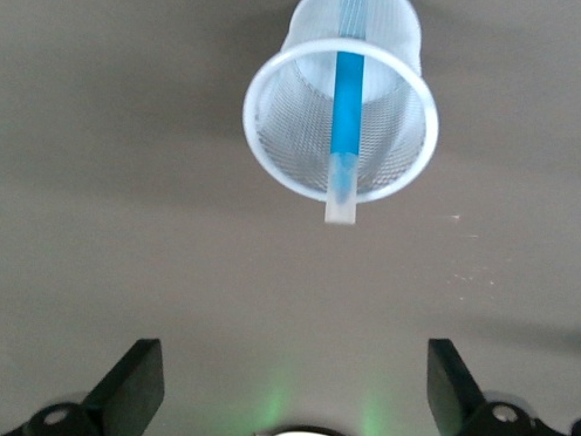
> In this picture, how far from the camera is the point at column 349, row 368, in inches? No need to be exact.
21 in.
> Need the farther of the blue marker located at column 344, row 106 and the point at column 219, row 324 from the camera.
The point at column 219, row 324.
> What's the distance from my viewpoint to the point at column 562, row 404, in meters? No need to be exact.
0.51 m.
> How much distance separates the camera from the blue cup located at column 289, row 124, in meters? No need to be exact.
0.25 m.
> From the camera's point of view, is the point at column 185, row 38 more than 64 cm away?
No.
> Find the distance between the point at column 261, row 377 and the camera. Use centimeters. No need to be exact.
59 cm.
